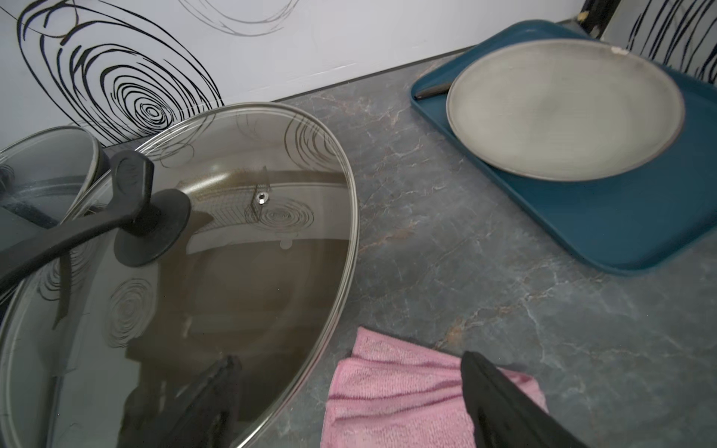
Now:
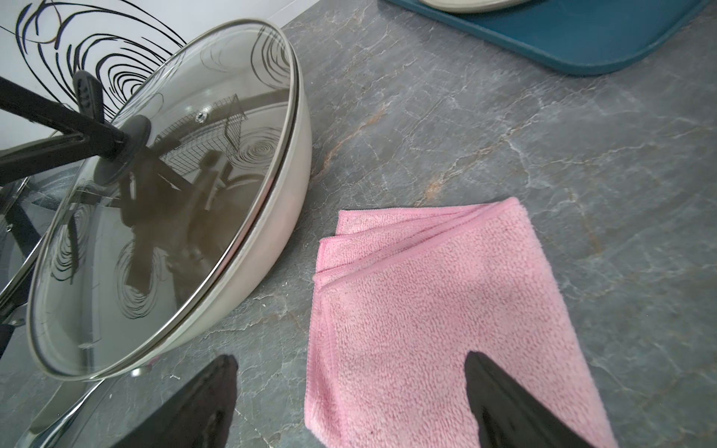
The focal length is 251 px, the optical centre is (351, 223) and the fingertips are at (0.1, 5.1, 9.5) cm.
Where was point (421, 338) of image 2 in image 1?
out of view
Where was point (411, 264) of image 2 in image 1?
[433, 422]
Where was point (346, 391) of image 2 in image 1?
out of view
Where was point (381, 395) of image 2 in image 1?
out of view
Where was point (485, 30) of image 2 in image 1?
[513, 190]
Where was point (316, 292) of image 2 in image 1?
[328, 421]
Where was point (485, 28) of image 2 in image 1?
[512, 188]
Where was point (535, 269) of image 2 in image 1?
out of view
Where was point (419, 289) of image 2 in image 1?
out of view
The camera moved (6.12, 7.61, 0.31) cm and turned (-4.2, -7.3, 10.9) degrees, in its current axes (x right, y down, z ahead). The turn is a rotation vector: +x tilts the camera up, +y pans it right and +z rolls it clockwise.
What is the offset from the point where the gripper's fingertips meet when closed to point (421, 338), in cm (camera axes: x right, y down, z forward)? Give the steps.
Match in image 1: out of view, so can't triangulate
Depth ≈ 15.6 cm
Right of the camera ≈ 4.3 cm
Down from the camera ≈ 6.7 cm
Offset = (right, down, depth) − fingertips = (4.3, 6.7, 15.6) − (0.1, 5.1, 9.5) = (4.2, 1.6, 6.1) cm
Would closing now pinch that exact spot? no
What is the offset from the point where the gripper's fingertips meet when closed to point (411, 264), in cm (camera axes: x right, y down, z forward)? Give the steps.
Match in image 1: (433, 422)
Lens distortion: small, but non-square pixels can throw off triangulation
Depth ≈ 17.4 cm
Right of the camera ≈ 4.2 cm
Down from the camera ≈ 2.6 cm
Offset = (right, down, depth) − fingertips = (4.2, 2.6, 17.4) − (0.1, 5.1, 9.5) = (4.1, -2.5, 7.9) cm
Would closing now pinch that exact spot? no
